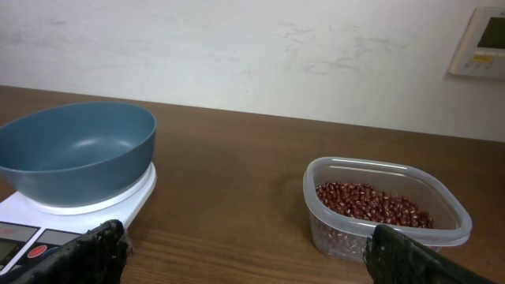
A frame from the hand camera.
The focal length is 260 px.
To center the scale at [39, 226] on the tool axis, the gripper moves 23 cm to the left and 12 cm down.
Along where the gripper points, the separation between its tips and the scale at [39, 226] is 14 cm.
